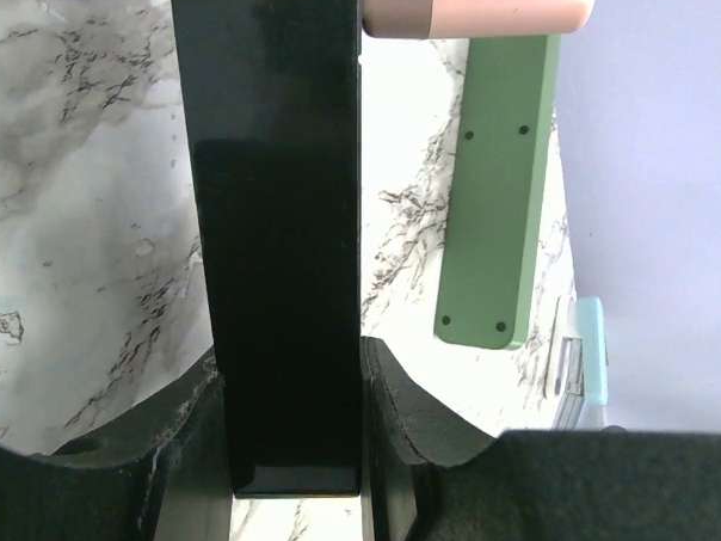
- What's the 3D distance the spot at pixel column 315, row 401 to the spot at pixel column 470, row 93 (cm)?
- Approximately 25.8 cm.
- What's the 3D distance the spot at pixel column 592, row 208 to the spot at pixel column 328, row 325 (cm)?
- Approximately 53.4 cm.
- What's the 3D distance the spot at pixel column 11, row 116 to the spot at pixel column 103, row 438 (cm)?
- Approximately 8.8 cm.
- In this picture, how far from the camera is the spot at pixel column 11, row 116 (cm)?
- Approximately 11.7 cm.
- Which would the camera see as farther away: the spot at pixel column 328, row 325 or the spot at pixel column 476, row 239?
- The spot at pixel column 476, row 239.
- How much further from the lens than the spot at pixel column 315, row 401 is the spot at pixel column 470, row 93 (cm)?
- Approximately 20.7 cm.
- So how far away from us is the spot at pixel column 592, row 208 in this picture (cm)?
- Approximately 56.9 cm.
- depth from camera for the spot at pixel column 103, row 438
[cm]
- Approximately 7.3 cm.
